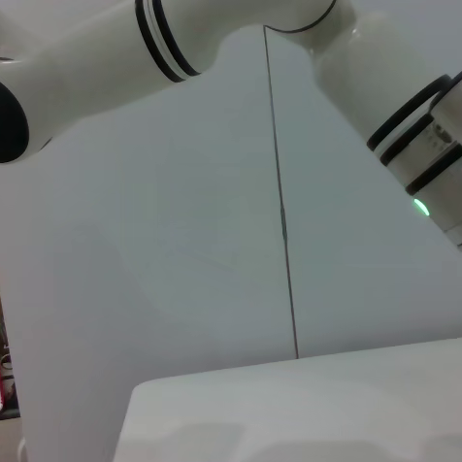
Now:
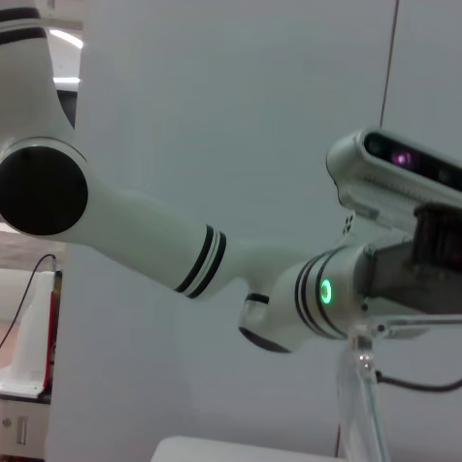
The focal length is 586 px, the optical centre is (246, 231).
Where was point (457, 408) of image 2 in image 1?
[391, 287]
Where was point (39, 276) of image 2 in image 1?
out of view
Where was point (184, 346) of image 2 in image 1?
[134, 299]
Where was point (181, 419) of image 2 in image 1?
[147, 367]
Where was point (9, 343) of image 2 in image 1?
out of view
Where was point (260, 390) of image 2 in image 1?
[215, 319]
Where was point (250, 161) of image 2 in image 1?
[152, 107]
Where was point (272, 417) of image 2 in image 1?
[231, 341]
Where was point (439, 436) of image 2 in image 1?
[381, 316]
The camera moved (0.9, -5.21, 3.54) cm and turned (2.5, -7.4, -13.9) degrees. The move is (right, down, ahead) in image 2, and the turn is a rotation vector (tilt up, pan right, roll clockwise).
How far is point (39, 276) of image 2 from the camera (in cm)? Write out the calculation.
Same point in image 1: out of view, so can't triangulate
Depth ≈ 214.8 cm
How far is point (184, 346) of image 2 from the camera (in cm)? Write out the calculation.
Same point in image 1: (134, 299)
Lens distortion: small
Without the rotation = (134, 299) rotated by (-2.5, 7.4, 13.9) degrees = (194, 304)
Disparity in y = 304 - 346 = -42 px
Pixels from centre = 304 - 231 = 73 px
Depth = (focal length × move down - pixels from centre × move ahead) / disparity = (586 × (-5.21) - 73 × 3.54) / (-42) = (-3053.06 - 258.42) / (-42) = -3311.48 / (-42) = 78.8 cm
